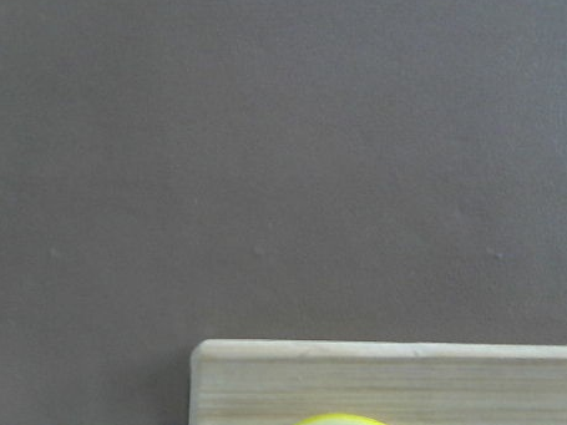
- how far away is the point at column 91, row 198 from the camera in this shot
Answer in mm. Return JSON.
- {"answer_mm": 190}
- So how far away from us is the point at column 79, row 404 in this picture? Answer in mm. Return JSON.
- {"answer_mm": 184}
